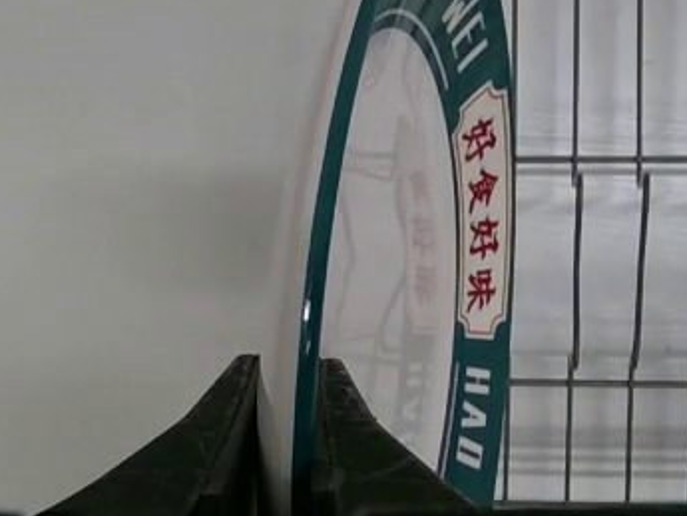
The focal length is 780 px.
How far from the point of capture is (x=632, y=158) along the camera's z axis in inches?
15.70

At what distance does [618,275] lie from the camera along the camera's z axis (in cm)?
40.0

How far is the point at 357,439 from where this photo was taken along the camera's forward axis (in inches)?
3.87

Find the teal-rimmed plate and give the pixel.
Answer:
[411, 198]

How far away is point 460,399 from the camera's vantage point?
23.8cm

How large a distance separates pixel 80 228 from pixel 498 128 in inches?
10.14

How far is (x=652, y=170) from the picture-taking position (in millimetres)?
400

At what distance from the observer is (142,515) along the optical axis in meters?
0.074

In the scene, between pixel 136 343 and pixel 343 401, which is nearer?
pixel 343 401

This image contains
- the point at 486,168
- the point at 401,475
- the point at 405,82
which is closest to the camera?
the point at 401,475

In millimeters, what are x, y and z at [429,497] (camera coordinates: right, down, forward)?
(9, 25, 80)

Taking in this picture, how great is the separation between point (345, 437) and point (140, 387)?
0.332 meters

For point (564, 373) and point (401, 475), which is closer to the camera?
point (401, 475)

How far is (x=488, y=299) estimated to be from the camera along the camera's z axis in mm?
247

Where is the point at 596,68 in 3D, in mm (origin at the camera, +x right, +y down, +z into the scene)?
(127, -95, 401)

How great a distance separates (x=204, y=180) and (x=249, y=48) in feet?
0.237

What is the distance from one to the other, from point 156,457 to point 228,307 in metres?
0.317

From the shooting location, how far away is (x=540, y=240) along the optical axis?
0.401 metres
